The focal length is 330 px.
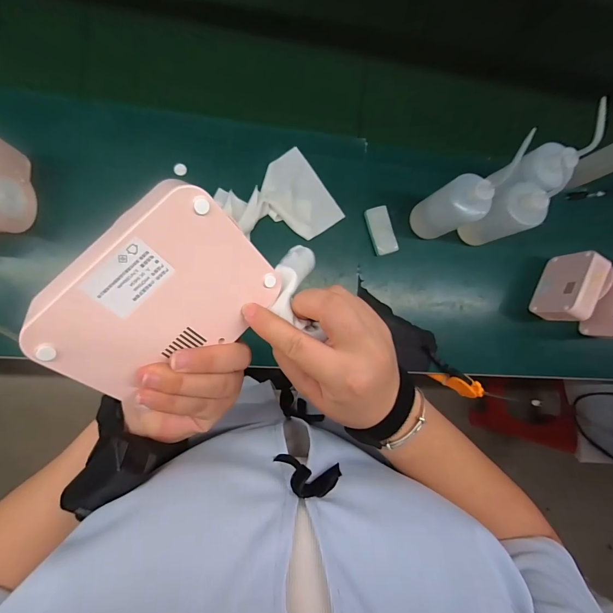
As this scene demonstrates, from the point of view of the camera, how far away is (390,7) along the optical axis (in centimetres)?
59.5

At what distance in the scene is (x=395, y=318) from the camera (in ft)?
2.118

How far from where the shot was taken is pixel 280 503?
0.709 ft

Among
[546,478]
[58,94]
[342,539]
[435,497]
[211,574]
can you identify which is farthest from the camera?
[546,478]

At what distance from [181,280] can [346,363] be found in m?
0.113

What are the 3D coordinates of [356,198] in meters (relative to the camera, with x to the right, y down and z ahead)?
(0.096, -0.207, 0.635)

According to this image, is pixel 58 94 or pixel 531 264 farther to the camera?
pixel 531 264

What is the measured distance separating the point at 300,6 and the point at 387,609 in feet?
2.862

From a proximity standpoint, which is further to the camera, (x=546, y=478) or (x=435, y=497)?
(x=546, y=478)

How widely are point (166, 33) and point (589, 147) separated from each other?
77.7 centimetres

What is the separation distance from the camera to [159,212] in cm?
17.7

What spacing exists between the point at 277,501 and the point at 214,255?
163 millimetres

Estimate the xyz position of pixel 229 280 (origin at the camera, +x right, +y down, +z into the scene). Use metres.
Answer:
(-0.050, -0.017, 0.214)

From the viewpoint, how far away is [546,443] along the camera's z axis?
4.263ft

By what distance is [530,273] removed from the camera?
0.688 meters

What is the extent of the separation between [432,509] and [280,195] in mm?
519

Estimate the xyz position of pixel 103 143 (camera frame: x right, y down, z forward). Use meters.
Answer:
(-0.382, -0.307, 0.624)

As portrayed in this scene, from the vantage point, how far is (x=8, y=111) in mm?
588

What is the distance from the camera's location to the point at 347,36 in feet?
2.078

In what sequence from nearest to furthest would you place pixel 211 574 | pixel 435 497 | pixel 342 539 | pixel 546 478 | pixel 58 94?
1. pixel 211 574
2. pixel 342 539
3. pixel 435 497
4. pixel 58 94
5. pixel 546 478

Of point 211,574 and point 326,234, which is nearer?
point 211,574

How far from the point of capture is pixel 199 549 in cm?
18.6

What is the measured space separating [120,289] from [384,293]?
516 millimetres
